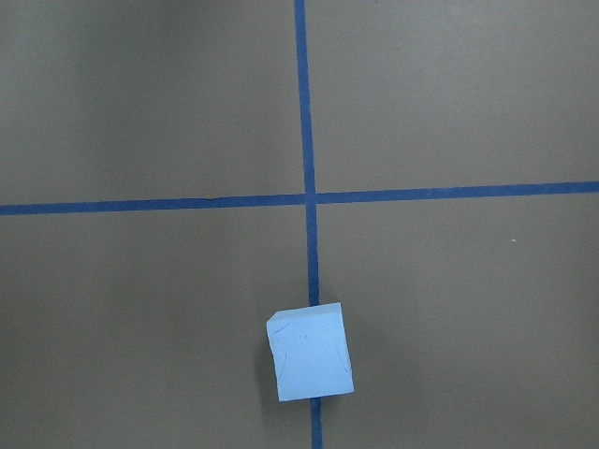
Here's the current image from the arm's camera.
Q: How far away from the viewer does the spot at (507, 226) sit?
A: 34.8 centimeters
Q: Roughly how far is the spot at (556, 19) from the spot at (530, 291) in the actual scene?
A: 22.6 centimeters
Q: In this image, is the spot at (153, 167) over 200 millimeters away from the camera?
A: yes
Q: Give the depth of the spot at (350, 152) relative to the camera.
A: 35.8 centimeters
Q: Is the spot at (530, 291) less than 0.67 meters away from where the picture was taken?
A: yes
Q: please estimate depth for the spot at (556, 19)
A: 35.7 centimeters
